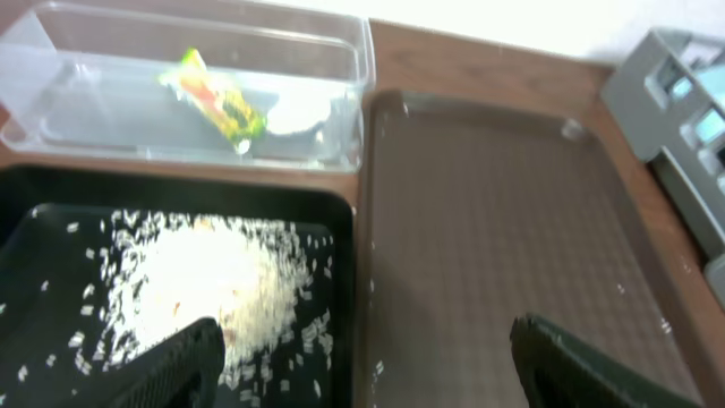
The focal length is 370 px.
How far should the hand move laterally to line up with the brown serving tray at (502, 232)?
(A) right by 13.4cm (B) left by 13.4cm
(A)
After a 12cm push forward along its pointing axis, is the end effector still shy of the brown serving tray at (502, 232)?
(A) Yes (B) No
(A)
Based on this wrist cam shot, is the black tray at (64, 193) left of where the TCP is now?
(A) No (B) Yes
(B)
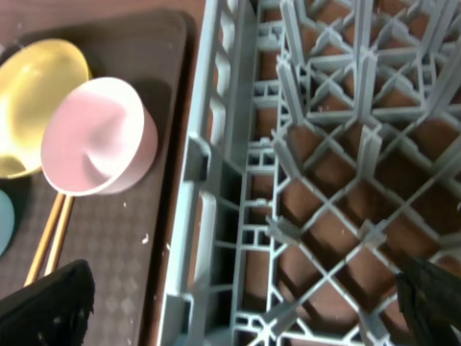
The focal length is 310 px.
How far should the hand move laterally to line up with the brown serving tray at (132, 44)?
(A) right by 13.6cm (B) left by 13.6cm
(B)
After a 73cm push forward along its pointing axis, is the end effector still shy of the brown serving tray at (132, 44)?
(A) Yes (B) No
(B)
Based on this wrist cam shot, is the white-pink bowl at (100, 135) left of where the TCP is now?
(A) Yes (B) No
(A)
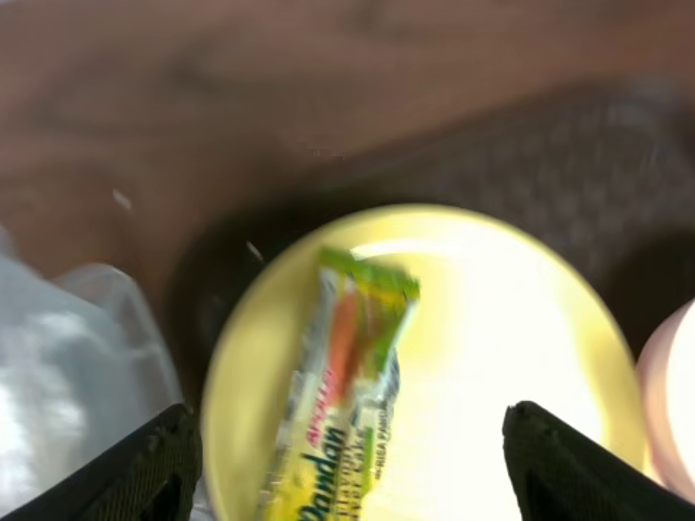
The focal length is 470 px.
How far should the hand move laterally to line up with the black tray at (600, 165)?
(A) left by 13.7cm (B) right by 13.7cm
(B)
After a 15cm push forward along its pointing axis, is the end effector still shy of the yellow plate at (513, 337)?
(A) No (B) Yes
(A)
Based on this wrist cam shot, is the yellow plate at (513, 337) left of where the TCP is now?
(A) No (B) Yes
(A)
